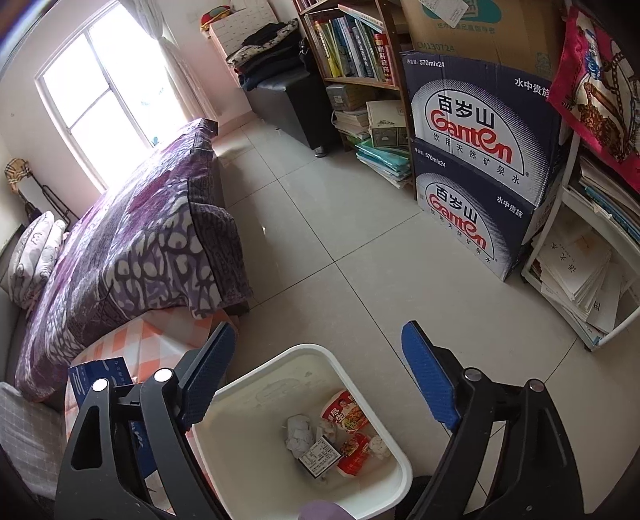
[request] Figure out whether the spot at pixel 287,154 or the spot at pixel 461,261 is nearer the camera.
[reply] the spot at pixel 461,261
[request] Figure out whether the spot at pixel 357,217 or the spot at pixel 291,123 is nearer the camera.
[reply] the spot at pixel 357,217
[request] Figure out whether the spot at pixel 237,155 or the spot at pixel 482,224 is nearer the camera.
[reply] the spot at pixel 482,224
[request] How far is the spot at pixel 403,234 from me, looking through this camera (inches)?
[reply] 26.6 in
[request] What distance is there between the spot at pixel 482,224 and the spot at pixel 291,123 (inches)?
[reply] 38.1 in
